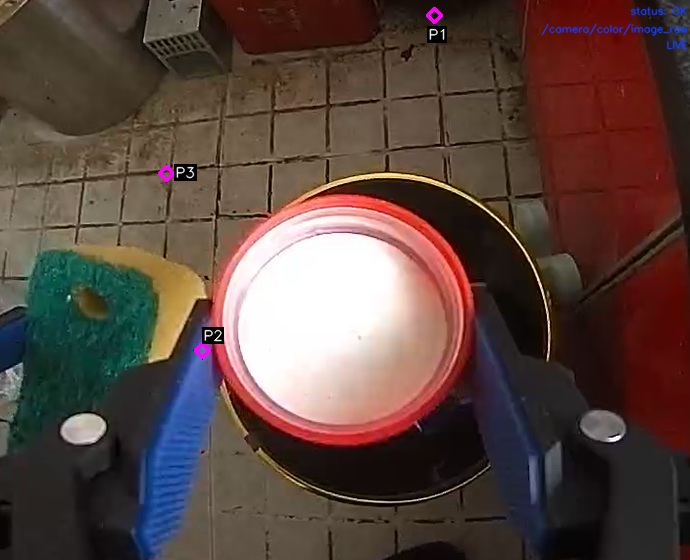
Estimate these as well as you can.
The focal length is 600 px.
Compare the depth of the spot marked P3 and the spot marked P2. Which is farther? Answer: the spot marked P3
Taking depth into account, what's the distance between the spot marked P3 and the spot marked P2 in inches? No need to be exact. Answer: about 39 inches
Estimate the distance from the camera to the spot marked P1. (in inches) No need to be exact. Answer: about 37 inches
